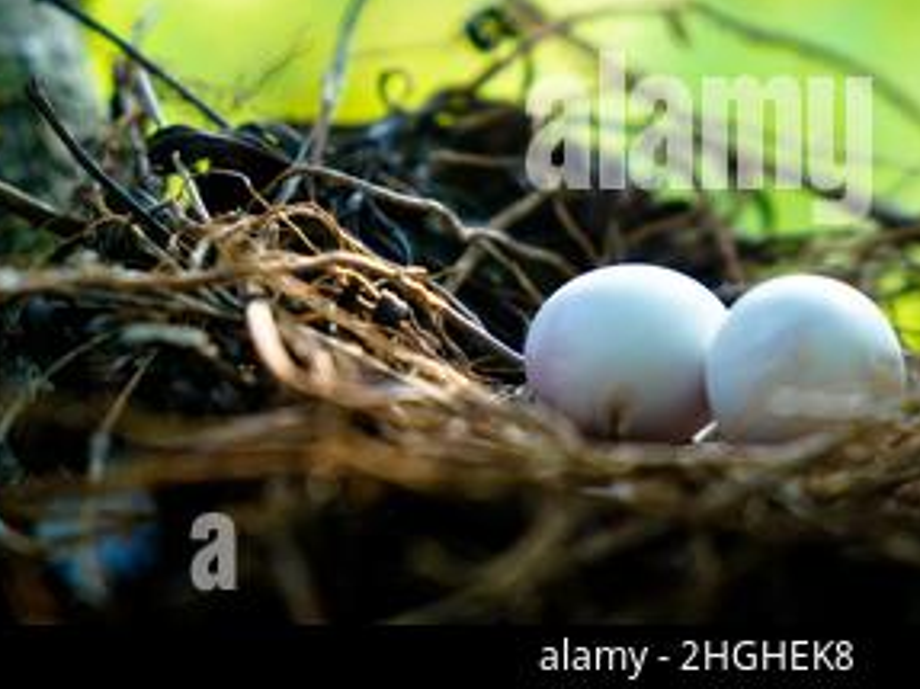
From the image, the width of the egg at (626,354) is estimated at 0.025 metres.
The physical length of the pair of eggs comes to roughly 0.054 metres.
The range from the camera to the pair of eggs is 0.415 metres.
